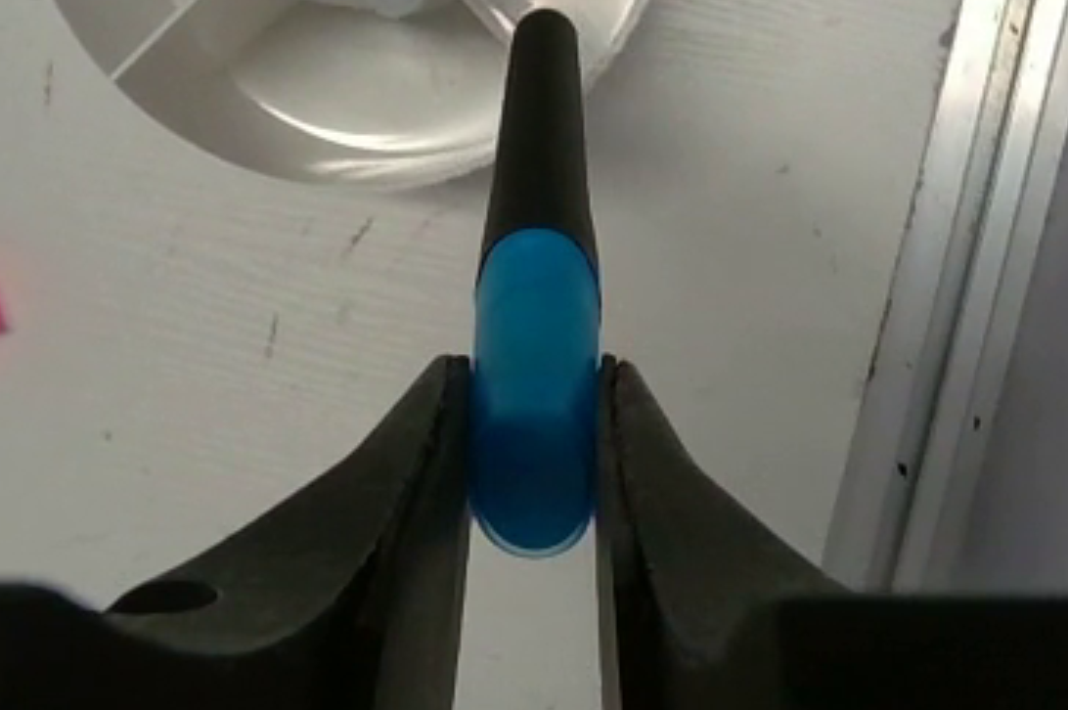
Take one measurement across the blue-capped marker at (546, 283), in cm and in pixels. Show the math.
True size ≈ 1.5 cm
Endpoints: (480, 281), (598, 285)
Size in pixels = sqrt((598 - 480)^2 + (285 - 281)^2) = 118 px
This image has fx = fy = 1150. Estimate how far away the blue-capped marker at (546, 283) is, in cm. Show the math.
Depth = focal length * true size / size in pixels = 1150 * 1.5 / 118 = 14.6 cm
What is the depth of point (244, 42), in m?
0.31
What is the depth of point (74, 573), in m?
0.39
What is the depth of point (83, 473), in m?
0.38
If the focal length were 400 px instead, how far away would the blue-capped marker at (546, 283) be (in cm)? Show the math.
Depth = focal length * true size / size in pixels = 400 * 1.5 / 118 = 5.1 cm
